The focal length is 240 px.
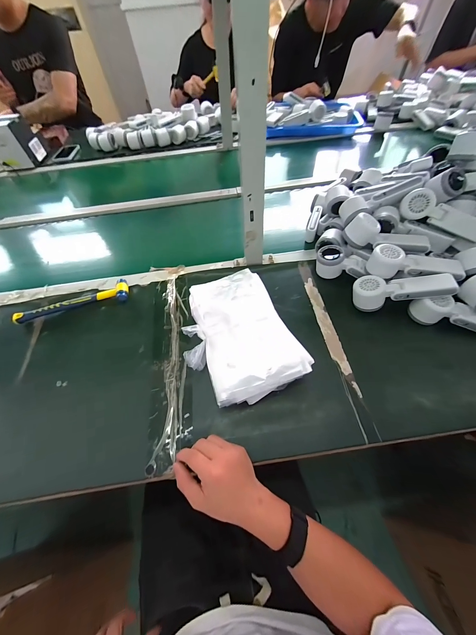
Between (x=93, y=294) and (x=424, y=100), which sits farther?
(x=424, y=100)

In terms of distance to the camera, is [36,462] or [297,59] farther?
[297,59]

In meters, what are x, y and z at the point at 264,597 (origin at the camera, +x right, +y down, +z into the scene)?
(0.041, 0.433, 0.371)

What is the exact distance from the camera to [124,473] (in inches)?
24.38

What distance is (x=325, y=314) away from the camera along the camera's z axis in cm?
51.0

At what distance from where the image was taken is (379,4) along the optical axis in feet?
3.355

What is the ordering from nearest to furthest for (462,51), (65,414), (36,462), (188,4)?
1. (36,462)
2. (65,414)
3. (462,51)
4. (188,4)

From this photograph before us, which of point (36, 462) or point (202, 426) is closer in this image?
point (202, 426)

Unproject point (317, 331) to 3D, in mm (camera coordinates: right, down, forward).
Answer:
(163, 29, 490)

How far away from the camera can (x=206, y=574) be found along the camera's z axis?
424 millimetres

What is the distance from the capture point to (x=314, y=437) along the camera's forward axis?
0.388m

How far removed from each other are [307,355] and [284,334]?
5.5 cm

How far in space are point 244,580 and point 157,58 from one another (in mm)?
2676

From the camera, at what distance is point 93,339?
60.7 centimetres

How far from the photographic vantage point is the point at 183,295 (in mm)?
543

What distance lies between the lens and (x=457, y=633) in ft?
1.967

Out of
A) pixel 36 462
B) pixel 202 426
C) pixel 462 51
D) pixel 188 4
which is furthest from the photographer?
pixel 188 4

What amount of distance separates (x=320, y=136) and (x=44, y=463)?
1.403m

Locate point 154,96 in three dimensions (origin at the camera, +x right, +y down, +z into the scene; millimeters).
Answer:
(-650, -1718, 1864)

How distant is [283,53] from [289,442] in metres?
1.808

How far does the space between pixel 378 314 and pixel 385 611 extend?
0.453 m

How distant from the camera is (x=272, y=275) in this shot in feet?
1.857

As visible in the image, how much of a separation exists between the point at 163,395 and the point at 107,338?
30.2 centimetres
